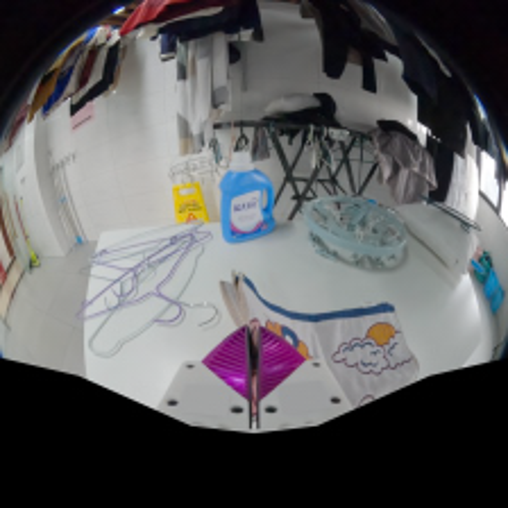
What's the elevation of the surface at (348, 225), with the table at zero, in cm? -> 4.6
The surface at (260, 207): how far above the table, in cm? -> 8.9
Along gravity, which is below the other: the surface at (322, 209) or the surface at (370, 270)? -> surface at (370, 270)
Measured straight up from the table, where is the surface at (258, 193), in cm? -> 12.7
